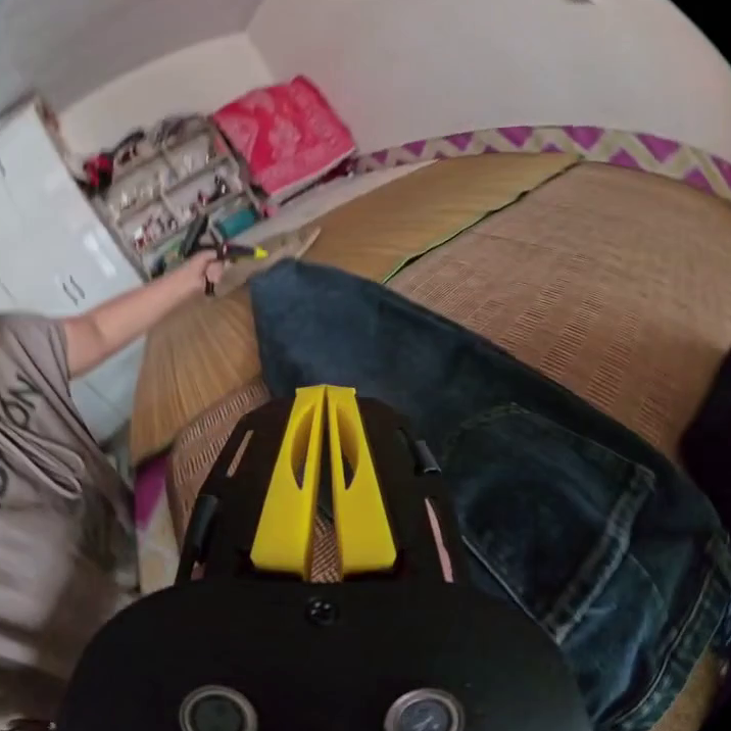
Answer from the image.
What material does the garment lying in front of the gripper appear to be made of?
Denim fabric.
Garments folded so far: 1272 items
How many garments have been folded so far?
1272 items.
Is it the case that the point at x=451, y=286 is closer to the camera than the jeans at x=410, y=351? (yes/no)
No.
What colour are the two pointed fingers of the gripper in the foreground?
The fingers of the gripper are yellow.
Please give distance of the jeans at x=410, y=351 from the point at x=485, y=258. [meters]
0.470
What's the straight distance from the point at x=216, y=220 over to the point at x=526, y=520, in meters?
4.480
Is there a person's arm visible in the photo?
Yes, there is.
